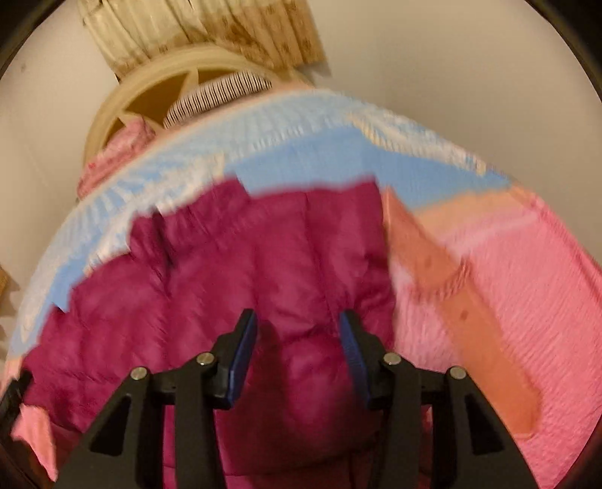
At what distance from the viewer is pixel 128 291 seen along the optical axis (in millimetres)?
219

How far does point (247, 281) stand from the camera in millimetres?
184

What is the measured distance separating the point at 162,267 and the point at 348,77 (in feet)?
5.932

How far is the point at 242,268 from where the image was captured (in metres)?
0.195

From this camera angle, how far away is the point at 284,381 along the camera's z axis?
12.3 centimetres

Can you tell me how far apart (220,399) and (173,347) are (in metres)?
0.138

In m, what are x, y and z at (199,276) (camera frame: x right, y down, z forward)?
(-0.093, 0.019, 0.211)

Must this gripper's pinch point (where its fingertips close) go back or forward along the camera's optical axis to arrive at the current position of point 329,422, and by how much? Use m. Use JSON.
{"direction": "back", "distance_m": 0.027}

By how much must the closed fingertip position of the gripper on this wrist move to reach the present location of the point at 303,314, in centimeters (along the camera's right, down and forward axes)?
(0.4, 0.0, 1.4)

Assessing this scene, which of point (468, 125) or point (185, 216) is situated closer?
point (185, 216)

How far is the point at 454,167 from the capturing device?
0.838ft

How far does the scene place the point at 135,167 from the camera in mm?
723

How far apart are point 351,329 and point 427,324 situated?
7.0cm

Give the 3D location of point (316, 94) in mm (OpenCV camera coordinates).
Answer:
(81, -611, 706)

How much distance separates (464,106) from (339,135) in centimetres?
107.3

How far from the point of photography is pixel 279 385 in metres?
0.122

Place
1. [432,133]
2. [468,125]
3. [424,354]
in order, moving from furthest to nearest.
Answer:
[468,125] → [432,133] → [424,354]

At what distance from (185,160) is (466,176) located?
60.9 cm

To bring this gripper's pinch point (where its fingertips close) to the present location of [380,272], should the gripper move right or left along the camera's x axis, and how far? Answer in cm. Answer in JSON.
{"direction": "right", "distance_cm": 5.4}

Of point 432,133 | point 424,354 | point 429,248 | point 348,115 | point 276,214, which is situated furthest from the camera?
point 348,115

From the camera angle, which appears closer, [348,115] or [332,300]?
[332,300]

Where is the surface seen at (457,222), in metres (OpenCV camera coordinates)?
(0.161, -0.035, 0.186)

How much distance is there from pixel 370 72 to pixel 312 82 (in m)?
0.470

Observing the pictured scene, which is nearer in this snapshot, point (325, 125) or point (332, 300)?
point (332, 300)

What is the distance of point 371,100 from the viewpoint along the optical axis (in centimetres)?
144.4

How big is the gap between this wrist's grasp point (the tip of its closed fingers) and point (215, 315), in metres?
0.083

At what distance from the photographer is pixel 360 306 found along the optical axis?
0.136 meters
